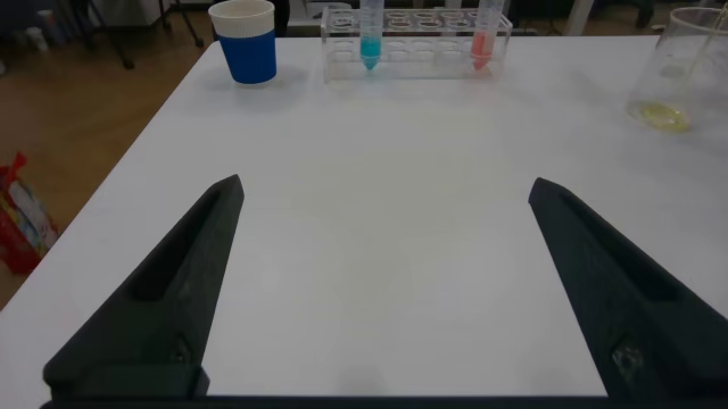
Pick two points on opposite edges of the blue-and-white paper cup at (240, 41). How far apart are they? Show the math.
Actual size ≈ 6.5 cm
Opposite edges: (220, 43), (274, 40)
Apparent size = sqrt((274 - 220)^2 + (43 - 40)^2) = 54 px
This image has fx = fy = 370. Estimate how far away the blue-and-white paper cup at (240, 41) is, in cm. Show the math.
Distance = focal length * actual size / apparent size = 370 * 6.5 / 54 = 44.5 cm
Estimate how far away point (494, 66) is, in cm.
51.8
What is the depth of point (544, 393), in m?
0.212
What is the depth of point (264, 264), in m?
0.279
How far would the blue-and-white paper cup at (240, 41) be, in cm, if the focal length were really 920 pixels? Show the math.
Distance = focal length * actual size / apparent size = 920 * 6.5 / 54 = 110.7 cm
